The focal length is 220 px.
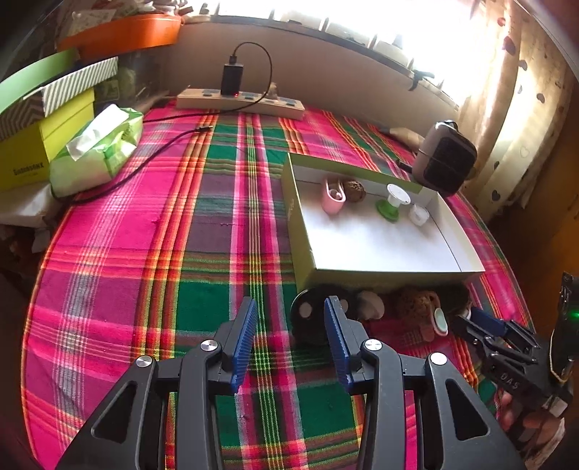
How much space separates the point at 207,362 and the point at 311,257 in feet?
0.289

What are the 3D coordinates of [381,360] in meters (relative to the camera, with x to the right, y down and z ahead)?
(0.033, 0.041, 0.067)

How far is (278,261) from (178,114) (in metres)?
0.344

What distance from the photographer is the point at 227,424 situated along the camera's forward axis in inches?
3.78

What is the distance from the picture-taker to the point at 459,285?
0.627ft

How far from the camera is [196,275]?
0.152m

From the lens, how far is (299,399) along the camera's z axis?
0.381 feet

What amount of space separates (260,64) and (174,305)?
56.7cm

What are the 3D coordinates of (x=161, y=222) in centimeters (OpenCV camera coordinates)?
(-11.0, -2.0, 17.0)

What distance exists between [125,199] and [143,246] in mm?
69

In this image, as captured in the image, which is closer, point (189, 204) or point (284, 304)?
point (284, 304)

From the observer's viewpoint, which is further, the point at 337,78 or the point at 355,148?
the point at 337,78

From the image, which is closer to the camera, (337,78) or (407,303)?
(407,303)

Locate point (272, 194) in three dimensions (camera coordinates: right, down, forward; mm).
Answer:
(-17, -53, 226)

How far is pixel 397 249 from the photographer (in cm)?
22.3

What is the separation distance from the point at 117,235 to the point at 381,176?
0.966ft

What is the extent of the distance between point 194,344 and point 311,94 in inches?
23.79

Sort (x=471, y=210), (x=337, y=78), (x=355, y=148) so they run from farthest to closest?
1. (x=337, y=78)
2. (x=471, y=210)
3. (x=355, y=148)

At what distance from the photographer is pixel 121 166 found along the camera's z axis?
186 mm

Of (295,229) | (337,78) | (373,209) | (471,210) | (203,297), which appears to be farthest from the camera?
(337,78)

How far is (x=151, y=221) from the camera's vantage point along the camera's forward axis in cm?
16.8

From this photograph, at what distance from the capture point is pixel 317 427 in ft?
0.345

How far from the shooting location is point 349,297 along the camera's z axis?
14.9 centimetres
